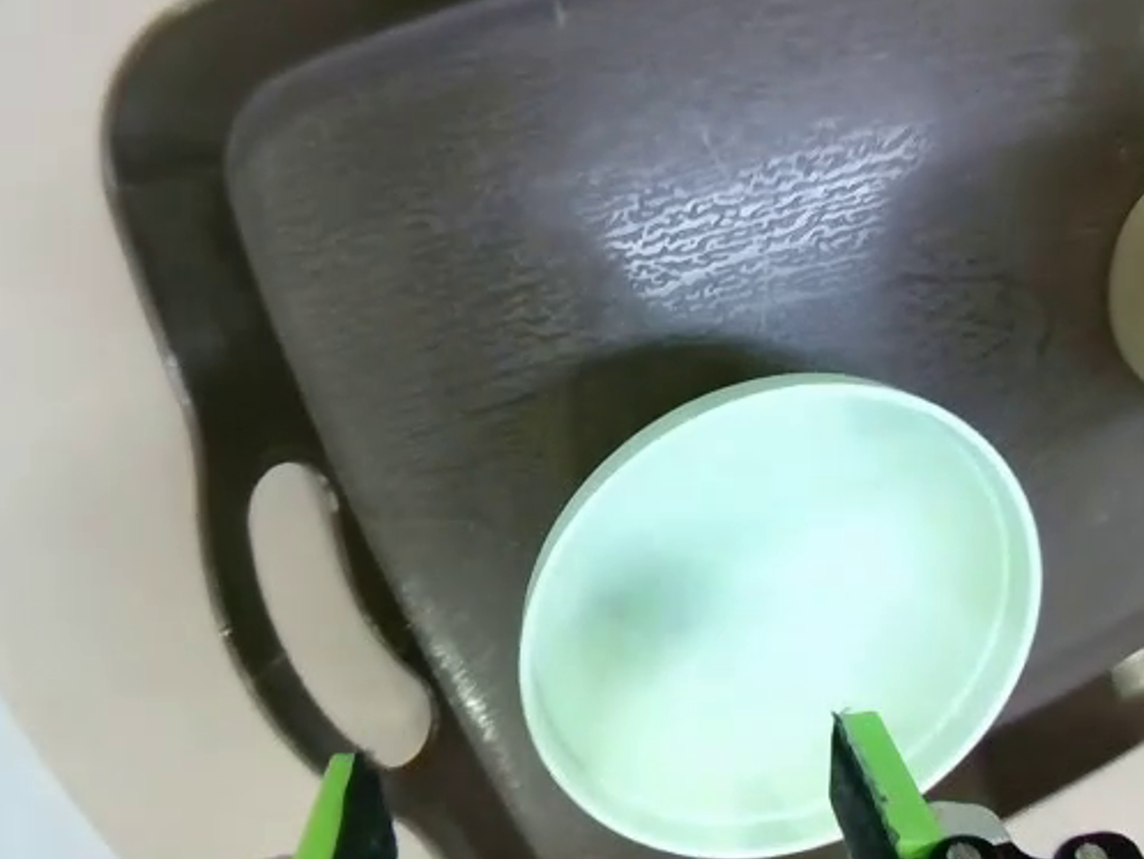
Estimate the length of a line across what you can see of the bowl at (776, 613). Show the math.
Real span ≈ 11.1 cm
Edge pixels: (537, 748), (1015, 479)
Span in pixels = sqrt((1015 - 537)^2 + (748 - 479)^2) = 548 px
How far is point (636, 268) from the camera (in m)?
0.188
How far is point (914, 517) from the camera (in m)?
0.195
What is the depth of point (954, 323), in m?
0.209
